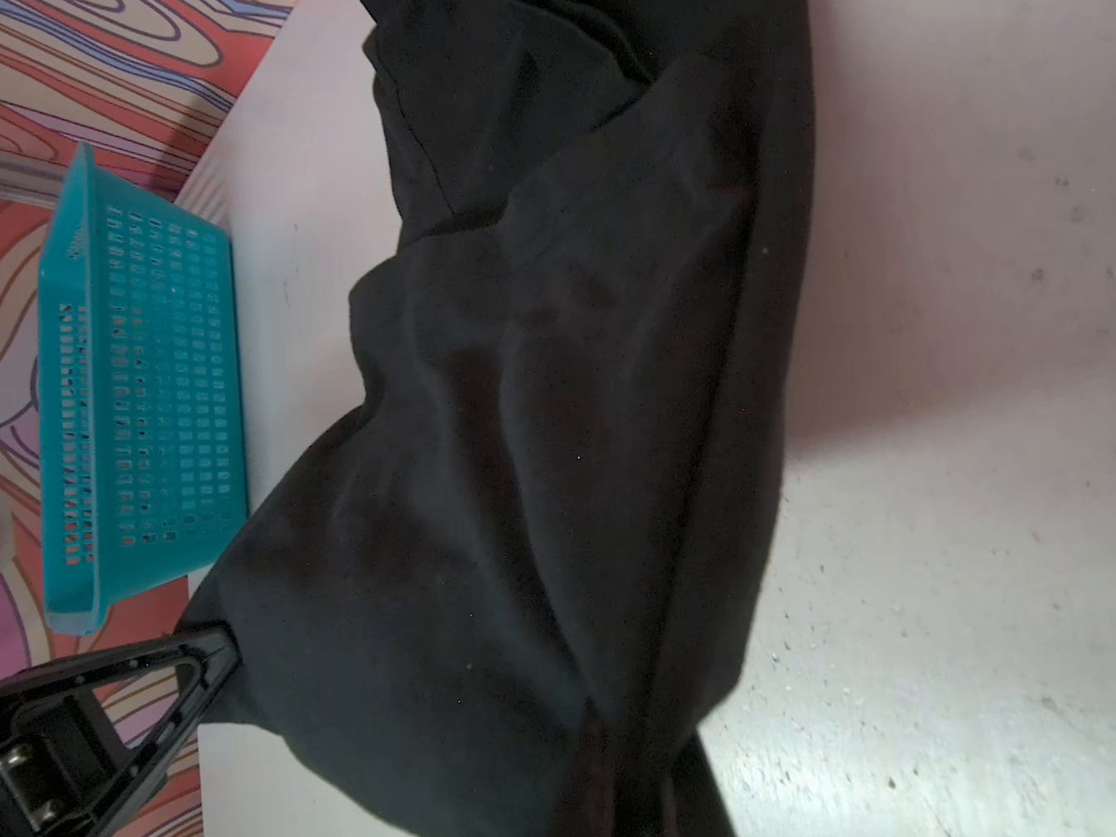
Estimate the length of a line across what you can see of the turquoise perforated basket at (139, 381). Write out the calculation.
True size: about 30.5 cm
Opposite edges: (136, 187), (146, 590)
Size in pixels = sqrt((146 - 136)^2 + (590 - 187)^2) = 403 px
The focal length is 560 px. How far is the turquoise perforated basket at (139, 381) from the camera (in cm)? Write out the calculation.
Depth = focal length * true size / size in pixels = 560 * 30.5 / 403 = 42.4 cm
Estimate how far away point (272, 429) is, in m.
0.467
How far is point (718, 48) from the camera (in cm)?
18.8
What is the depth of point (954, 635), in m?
0.159
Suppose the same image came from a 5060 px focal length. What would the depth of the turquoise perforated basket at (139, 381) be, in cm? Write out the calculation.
Depth = focal length * true size / size in pixels = 5060 * 30.5 / 403 = 383.0 cm
